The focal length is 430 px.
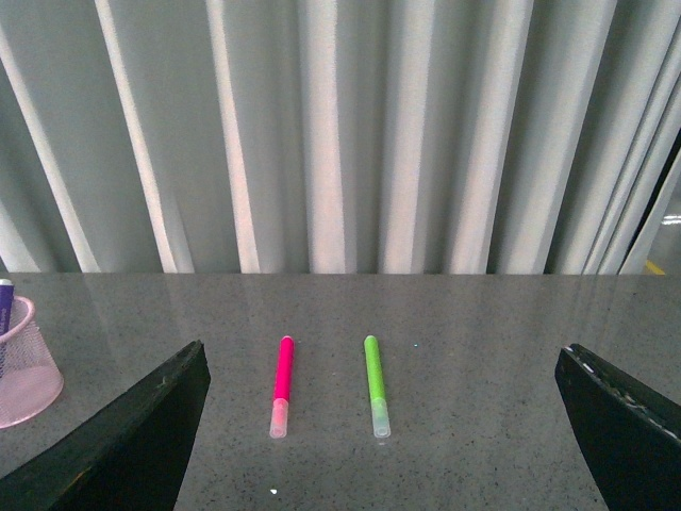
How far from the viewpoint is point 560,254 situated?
0.665 m

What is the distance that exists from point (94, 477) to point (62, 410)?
461 mm

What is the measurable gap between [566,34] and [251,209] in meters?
0.456

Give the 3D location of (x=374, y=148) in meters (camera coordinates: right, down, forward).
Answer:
(0.047, -0.161, 0.607)

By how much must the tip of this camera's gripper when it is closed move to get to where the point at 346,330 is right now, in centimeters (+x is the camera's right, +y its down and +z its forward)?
(-0.1, 6.7, 44.4)

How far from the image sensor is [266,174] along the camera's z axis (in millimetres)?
607

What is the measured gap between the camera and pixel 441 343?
1.700ft

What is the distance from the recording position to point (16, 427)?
1.352 feet

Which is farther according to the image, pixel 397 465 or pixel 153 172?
pixel 153 172

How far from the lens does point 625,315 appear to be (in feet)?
1.856

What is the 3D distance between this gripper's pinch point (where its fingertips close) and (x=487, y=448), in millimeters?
346

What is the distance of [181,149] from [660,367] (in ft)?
2.173

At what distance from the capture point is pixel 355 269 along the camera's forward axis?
0.690 m

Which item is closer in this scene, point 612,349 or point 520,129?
point 612,349

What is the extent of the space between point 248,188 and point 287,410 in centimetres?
31.5

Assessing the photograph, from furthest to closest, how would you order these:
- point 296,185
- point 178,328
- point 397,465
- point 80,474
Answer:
point 296,185
point 178,328
point 397,465
point 80,474

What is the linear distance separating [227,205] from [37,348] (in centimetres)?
32.3

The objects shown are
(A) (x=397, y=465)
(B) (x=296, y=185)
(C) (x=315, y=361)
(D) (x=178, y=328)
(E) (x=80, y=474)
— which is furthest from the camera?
(B) (x=296, y=185)

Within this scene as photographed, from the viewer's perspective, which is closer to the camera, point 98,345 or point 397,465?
point 397,465

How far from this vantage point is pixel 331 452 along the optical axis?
1.262 feet

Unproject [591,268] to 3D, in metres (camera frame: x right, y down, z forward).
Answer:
(0.390, 0.013, 0.657)

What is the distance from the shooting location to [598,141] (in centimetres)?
56.2

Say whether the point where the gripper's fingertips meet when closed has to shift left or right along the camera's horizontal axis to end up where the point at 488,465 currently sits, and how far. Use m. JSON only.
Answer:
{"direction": "right", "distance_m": 0.122}

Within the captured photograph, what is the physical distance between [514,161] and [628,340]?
0.275 m

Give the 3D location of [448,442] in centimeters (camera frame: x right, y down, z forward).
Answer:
(10.0, 16.9, 39.3)

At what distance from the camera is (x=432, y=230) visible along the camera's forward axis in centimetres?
65.8

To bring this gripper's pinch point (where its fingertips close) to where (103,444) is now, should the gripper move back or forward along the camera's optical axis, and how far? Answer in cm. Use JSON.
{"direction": "back", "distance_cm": 3.4}
